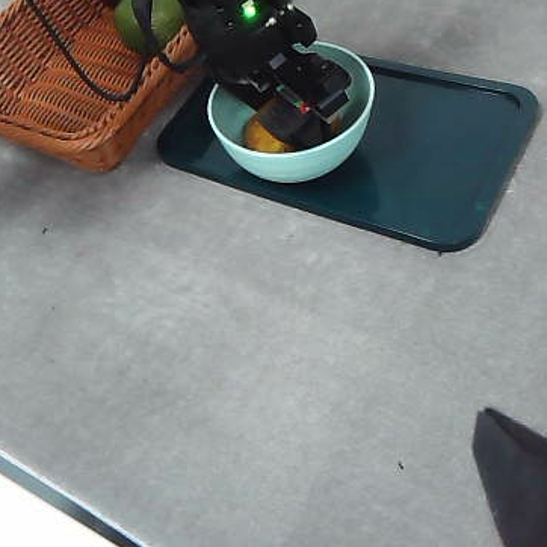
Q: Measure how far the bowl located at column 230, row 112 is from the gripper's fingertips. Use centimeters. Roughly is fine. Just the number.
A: 42
